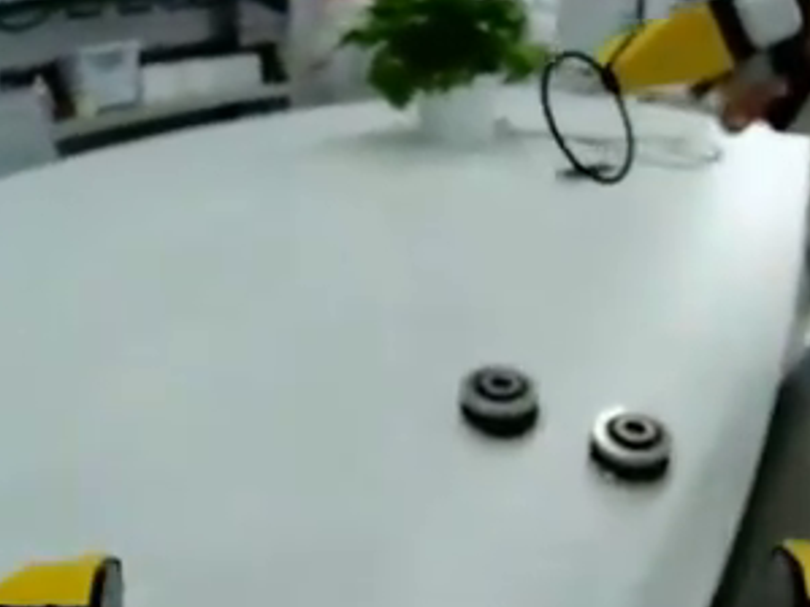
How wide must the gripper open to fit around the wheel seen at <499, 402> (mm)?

41

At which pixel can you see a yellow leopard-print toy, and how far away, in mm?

not in frame

